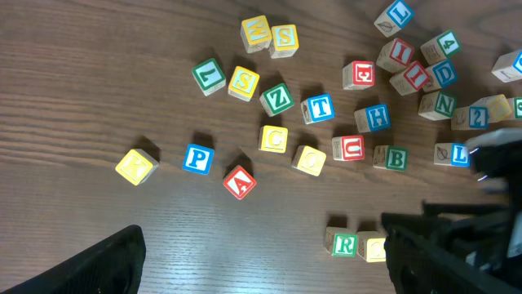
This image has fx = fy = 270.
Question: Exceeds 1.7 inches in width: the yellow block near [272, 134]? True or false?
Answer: false

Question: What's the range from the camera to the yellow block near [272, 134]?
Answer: 12.5 inches

